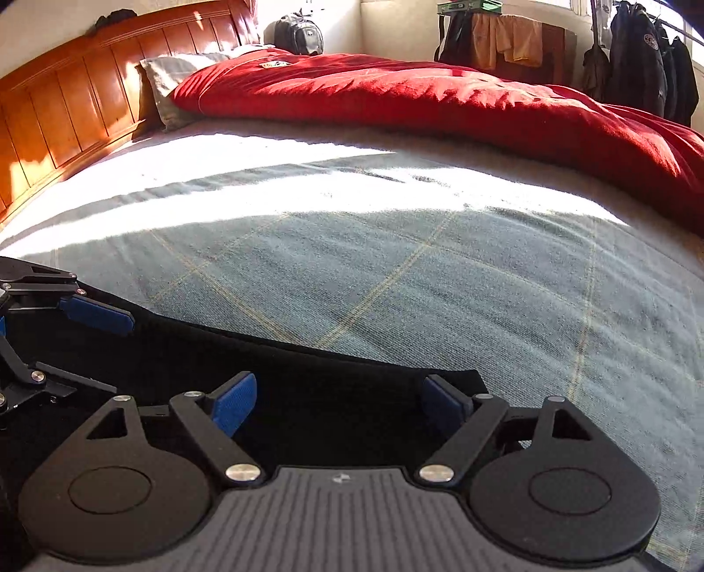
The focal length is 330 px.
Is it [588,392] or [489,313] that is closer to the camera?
[588,392]

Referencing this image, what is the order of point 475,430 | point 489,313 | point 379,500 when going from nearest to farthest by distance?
point 379,500 < point 475,430 < point 489,313

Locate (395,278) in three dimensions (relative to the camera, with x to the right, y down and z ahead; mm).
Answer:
(43, -19, 258)

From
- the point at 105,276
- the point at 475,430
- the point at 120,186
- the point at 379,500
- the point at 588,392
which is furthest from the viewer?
the point at 120,186

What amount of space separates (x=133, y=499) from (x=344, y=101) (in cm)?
68.1

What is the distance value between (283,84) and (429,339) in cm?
75.5

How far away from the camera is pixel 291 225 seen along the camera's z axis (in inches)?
13.14

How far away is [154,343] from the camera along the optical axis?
8.66 inches

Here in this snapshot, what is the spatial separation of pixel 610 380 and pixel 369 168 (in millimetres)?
389

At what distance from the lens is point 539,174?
0.390 metres

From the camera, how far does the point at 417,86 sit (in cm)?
50.2

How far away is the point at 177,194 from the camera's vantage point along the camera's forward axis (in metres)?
0.453

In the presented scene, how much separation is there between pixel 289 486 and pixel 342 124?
2.229 ft

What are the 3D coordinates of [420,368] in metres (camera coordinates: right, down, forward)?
(0.044, 0.037, 0.177)

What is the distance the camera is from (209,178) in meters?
0.483

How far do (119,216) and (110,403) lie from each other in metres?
0.495

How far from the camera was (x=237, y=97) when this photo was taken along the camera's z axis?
74.0 centimetres

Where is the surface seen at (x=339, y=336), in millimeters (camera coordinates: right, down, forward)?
(-2, 23, 220)

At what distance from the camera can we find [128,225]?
401 millimetres

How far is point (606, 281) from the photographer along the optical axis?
23.1cm

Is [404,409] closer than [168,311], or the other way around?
[404,409]

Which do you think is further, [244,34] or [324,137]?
[244,34]

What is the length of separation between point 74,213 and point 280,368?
2.129ft
